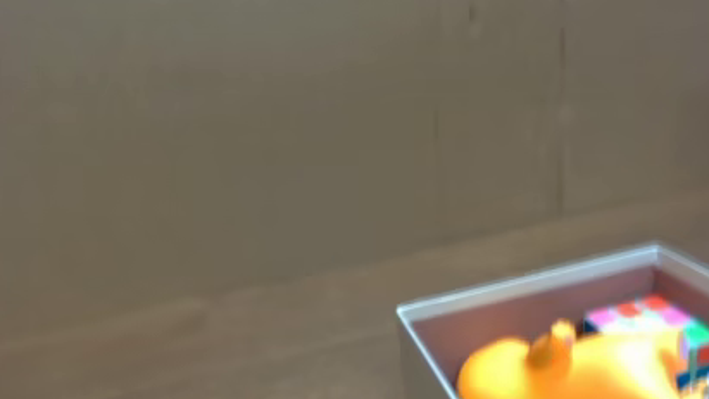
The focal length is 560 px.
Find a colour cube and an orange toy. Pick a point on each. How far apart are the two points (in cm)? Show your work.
Colour cube: pixel (646, 315), depth: about 37.0 cm
Orange toy: pixel (585, 387), depth: about 30.4 cm
Gap in the image plane: about 8.0 cm
Depth gap = 37.0 - 30.4 = 6.6 cm
Total distance = sqrt(gap in the image plane^2 + depth gap^2) = sqrt(8.0^2 + 6.6^2) = 10.4 cm
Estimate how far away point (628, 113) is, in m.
0.619
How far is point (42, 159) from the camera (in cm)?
55.5
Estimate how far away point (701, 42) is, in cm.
59.9
